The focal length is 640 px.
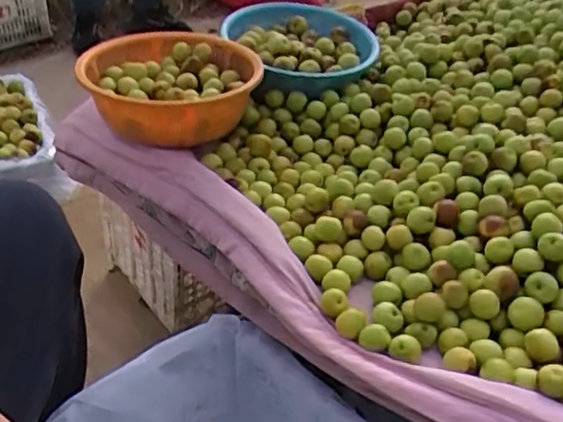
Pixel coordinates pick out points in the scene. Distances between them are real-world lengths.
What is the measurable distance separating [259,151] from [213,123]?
0.081m

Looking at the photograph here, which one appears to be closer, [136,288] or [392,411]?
[392,411]

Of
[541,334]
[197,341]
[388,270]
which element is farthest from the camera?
[197,341]

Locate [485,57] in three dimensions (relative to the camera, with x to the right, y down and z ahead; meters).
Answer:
(0.324, -0.244, 1.014)

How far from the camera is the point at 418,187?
79.7 centimetres

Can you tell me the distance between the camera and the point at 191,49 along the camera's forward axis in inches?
41.30

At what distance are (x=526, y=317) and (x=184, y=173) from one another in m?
0.465

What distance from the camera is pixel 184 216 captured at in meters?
0.863

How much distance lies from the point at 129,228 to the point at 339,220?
531 mm

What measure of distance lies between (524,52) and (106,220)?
811 mm

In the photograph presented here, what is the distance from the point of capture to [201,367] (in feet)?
2.790

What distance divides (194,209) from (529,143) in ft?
1.479

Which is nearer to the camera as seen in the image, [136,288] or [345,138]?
[345,138]

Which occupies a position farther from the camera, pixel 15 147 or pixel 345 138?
pixel 15 147

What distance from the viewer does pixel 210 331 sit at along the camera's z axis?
83.2cm

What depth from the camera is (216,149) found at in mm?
964

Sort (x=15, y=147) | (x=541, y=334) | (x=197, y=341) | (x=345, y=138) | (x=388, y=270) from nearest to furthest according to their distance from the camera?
1. (x=541, y=334)
2. (x=388, y=270)
3. (x=197, y=341)
4. (x=345, y=138)
5. (x=15, y=147)

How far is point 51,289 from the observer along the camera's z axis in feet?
2.095

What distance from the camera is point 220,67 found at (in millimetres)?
1053

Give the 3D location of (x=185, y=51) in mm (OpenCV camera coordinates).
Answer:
(-160, -267, 1062)

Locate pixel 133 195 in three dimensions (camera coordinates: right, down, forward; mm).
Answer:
(-220, -23, 944)

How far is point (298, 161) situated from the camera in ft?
3.053

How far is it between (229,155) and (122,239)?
0.383 metres
